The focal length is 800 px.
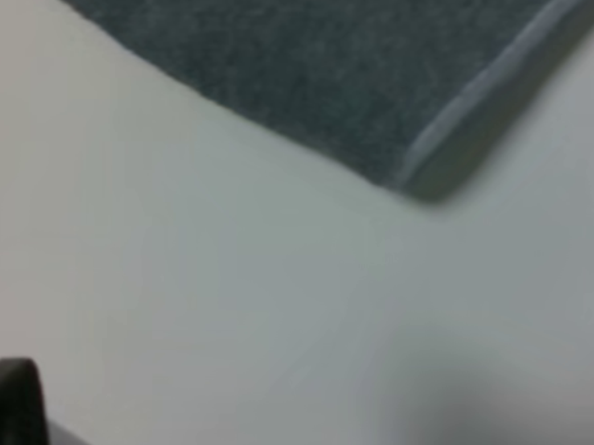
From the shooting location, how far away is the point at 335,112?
9.50 inches

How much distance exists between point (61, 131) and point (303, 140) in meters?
0.081

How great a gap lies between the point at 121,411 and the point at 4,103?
4.53 inches

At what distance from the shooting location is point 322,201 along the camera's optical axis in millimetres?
257

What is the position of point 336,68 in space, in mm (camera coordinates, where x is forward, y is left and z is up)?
(237, -12, 46)

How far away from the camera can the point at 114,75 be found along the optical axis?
0.845 ft

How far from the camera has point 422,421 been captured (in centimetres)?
27.3

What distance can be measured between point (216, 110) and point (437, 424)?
0.128 m

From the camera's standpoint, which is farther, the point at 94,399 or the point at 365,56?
the point at 94,399

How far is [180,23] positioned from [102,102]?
0.039 m

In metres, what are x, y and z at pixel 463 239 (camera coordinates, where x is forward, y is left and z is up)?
(0.251, -0.052, -0.005)

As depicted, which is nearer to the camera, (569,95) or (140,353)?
(569,95)

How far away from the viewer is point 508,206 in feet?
0.807

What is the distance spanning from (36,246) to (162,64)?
0.081 meters

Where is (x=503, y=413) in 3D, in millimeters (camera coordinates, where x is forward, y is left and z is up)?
(267, -68, -63)

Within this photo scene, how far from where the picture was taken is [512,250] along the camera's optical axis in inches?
9.81

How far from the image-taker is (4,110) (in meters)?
0.268

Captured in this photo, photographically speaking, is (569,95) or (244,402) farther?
(244,402)

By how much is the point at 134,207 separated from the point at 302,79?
73 millimetres

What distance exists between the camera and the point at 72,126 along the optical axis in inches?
10.45

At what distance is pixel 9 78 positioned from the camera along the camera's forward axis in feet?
0.868
